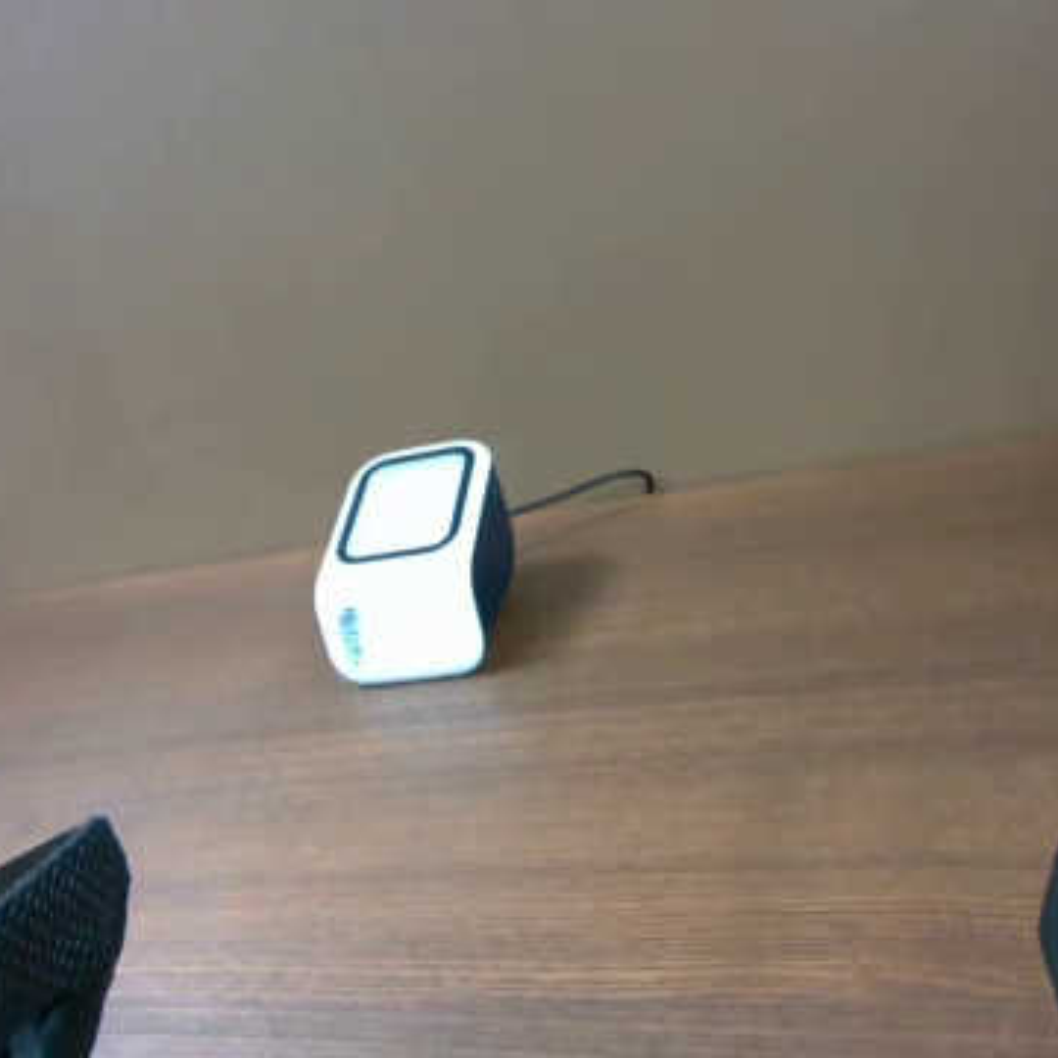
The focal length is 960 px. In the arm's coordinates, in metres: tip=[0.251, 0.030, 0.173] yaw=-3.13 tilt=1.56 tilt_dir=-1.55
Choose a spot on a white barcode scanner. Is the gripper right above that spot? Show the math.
White barcode scanner: pixel (421, 553)
Spot straight below the gripper: below the picture
Gap right in the picture: about -0.123 m
Gap up in the picture: about 0.366 m
Picture right, in the arm's axes = (cos(yaw), sin(yaw)) = (cos(-3.13), sin(-3.13)) = (-1.000, -0.012)
Picture up, in the arm's axes = (-sin(yaw), cos(yaw)) = (0.012, -1.000)
Move = gap right * picture right + gap up * picture up = -0.123 * (-1.000, -0.012) + 0.366 * (0.012, -1.000) = (0.127, -0.365) m
New position = tip + move = (0.251, 0.030) + (0.127, -0.365) = (0.378, -0.335) m
Length of the move = sqrt(0.127^2 + (-0.365)^2) = 0.386 m
Lined up (within 0.02 m)? 0.386 >= 0.02, so no
